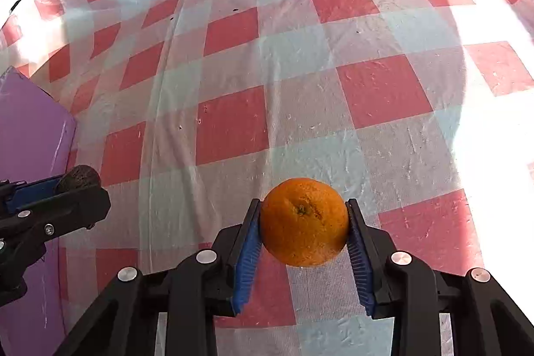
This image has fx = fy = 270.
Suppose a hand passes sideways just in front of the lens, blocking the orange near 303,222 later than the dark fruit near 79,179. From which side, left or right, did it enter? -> Left
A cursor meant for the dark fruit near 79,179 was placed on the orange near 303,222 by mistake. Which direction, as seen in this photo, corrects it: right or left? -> Left
